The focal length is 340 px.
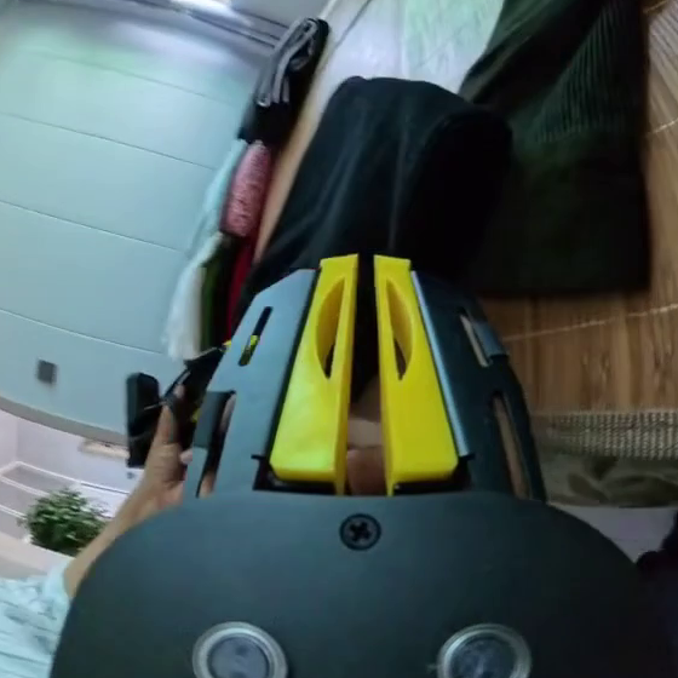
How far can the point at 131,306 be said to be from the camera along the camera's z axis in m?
2.042

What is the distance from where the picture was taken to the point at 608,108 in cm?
10.4

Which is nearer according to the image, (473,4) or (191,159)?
(473,4)

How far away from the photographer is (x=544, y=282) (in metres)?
0.152

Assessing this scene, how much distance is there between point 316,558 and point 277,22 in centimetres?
354.2

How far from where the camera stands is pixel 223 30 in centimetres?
214.9

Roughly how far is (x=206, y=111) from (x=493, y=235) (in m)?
2.991

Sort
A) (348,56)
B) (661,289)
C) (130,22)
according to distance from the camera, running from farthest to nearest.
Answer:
(130,22), (348,56), (661,289)

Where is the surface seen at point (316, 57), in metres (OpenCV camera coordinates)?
(-0.104, -0.983, 0.935)

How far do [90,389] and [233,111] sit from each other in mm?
2382

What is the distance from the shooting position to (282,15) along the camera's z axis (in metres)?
2.053

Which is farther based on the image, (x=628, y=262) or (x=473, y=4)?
(x=473, y=4)

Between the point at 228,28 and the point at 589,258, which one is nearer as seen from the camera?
the point at 589,258

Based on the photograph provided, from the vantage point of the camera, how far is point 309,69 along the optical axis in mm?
936

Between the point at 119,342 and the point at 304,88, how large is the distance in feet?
6.230

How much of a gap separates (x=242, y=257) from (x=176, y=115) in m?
1.988

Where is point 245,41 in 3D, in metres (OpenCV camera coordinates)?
(-0.946, -2.636, 2.269)

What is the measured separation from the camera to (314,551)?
0.166 ft

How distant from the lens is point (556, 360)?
155mm

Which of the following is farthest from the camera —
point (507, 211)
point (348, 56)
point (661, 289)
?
point (348, 56)

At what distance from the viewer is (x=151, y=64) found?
202.7cm

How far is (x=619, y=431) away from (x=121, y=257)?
2.563 meters

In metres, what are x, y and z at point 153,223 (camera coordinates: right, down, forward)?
(-1.336, -0.763, 2.123)
